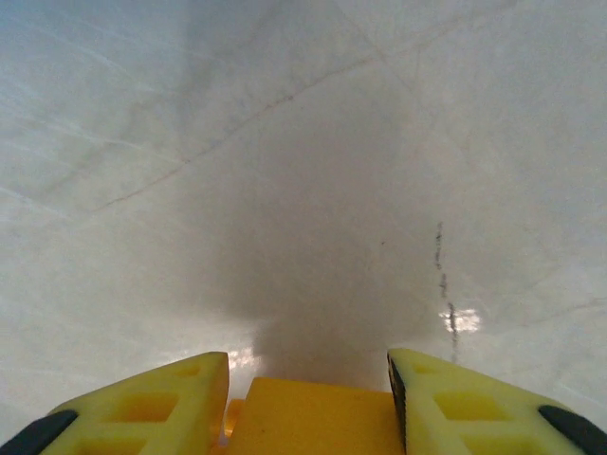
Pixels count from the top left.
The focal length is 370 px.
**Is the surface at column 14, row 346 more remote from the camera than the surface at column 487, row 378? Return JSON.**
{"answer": true}

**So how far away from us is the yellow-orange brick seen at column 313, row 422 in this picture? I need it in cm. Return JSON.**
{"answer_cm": 8.1}

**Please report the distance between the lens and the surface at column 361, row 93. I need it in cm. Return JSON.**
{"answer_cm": 8.7}

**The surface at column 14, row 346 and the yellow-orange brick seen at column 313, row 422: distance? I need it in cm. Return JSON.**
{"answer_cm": 10.1}

